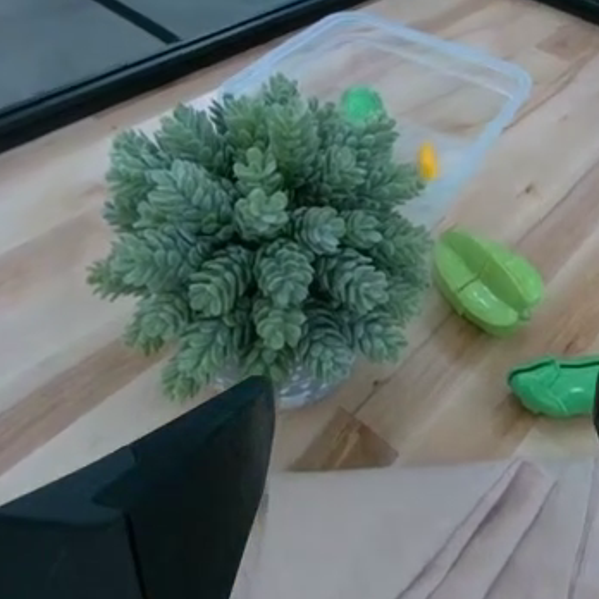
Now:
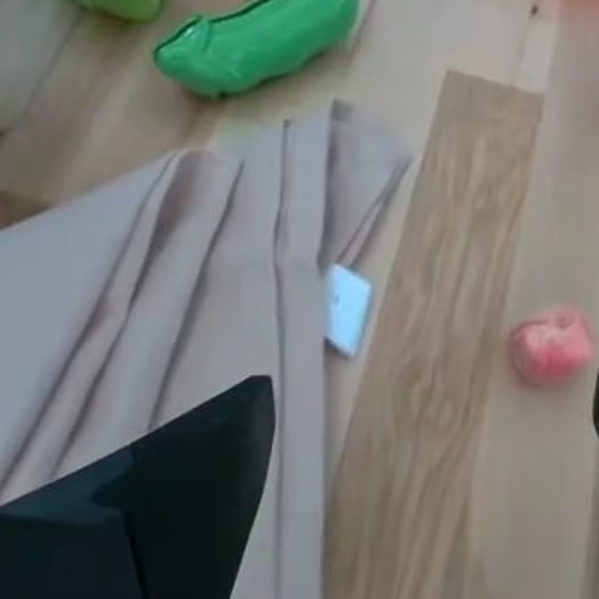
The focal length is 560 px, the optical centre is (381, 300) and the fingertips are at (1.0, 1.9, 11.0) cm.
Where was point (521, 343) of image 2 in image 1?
out of view
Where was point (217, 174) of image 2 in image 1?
[537, 485]
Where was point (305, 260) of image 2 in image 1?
[597, 588]
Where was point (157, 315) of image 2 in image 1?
[470, 584]
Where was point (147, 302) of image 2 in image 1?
[462, 572]
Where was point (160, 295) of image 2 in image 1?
[473, 571]
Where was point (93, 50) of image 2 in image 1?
[452, 344]
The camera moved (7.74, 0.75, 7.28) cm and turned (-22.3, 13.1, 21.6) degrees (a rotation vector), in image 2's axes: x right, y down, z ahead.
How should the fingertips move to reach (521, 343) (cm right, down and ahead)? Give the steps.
Same point in image 1: out of view, so can't triangulate
Depth ≈ 19.7 cm
Right of the camera = (x - centre x) · depth / focal length = (521 - 381) · 19.7 / 560 = 4.9 cm
Down from the camera = (y - centre y) · depth / focal length = (343 - 300) · 19.7 / 560 = 1.5 cm
Offset = (right, down, depth) - fingertips = (4.9, 1.5, 19.7) - (1.0, 1.9, 11.0) = (3.9, -0.4, 8.7) cm
Between the fingers? no
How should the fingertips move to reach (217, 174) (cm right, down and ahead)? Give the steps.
Same point in image 1: (537, 485)
Lens distortion: small
With the camera's turn undone = (537, 485) rotated by (22.3, -13.1, -21.6) degrees = (417, 220)
Disparity in x = 417 - 217 = 200 px
Pixels from centre = 417 - 381 = 36 px
Depth = (focal length · move right - pixels from centre · move ahead) / disparity = (560 · 7.74 - 36 · 7.28) / 200 = (4334.4 - 262.08) / 200 = 4072.32 / 200 = 20.4 cm
Right of the camera = (x - centre x) · depth / focal length = (217 - 381) · 20.4 / 560 = -6.0 cm
Down from the camera = (y - centre y) · depth / focal length = (174 - 300) · 20.4 / 560 = -4.6 cm
Offset = (right, down, depth) - fingertips = (-6.0, -4.6, 20.4) - (1.0, 1.9, 11.0) = (-7.0, -6.5, 9.4) cm
Between the fingers? no
